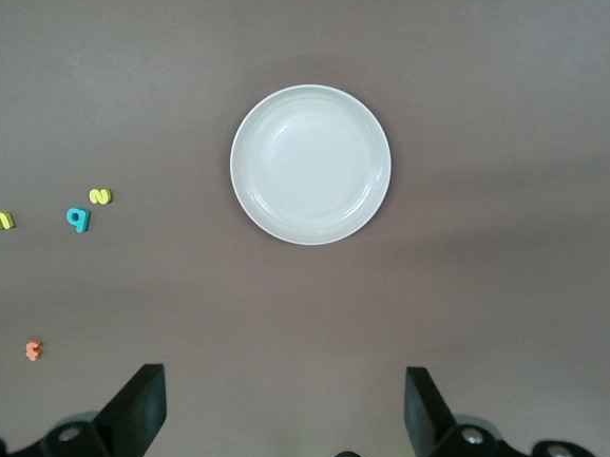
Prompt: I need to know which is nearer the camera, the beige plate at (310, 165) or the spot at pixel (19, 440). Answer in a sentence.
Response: The beige plate at (310, 165) is the nearer one.

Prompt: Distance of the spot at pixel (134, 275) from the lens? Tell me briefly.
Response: Maybe 581 millimetres.

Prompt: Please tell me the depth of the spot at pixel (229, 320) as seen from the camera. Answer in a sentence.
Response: I'd estimate 594 millimetres.

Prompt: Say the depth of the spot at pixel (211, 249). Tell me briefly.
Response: Close to 566 millimetres.

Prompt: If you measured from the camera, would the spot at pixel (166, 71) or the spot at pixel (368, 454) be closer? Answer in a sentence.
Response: The spot at pixel (166, 71) sits closer.

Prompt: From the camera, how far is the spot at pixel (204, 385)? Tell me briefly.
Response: Maybe 626 millimetres.

